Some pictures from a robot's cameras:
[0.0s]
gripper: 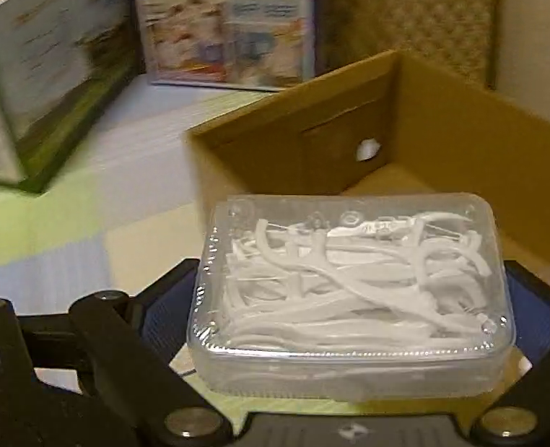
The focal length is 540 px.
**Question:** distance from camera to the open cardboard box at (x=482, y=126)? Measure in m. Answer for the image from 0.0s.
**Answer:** 0.413 m

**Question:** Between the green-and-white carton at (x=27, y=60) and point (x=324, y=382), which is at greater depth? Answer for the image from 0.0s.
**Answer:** the green-and-white carton at (x=27, y=60)

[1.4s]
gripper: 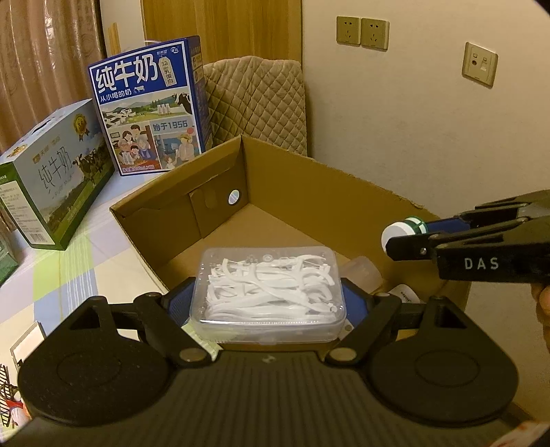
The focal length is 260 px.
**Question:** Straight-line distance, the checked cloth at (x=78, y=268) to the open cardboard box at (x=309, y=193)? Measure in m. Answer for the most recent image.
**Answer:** 0.394 m

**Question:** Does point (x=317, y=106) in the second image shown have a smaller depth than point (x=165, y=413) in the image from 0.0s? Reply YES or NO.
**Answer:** NO

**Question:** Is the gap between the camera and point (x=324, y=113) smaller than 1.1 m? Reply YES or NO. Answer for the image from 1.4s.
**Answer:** YES

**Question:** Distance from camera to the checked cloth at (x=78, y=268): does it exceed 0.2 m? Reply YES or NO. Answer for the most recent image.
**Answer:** YES

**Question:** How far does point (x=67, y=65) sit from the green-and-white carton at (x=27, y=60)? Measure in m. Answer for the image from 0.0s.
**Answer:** 0.074 m

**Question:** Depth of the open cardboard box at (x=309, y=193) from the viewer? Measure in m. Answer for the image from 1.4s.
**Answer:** 0.334 m

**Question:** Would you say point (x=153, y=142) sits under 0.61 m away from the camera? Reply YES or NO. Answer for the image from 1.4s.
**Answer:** YES

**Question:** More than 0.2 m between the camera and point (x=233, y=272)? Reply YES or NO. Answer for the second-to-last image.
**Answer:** NO

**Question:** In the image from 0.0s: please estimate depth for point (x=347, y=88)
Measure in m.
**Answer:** 0.437 m

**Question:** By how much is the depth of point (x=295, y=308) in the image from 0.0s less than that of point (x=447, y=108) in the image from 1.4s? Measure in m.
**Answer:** 0.352 m

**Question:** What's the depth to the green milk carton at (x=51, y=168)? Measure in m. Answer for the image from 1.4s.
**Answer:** 0.332 m

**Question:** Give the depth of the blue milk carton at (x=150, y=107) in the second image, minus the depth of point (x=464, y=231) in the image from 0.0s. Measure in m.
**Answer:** 0.294 m

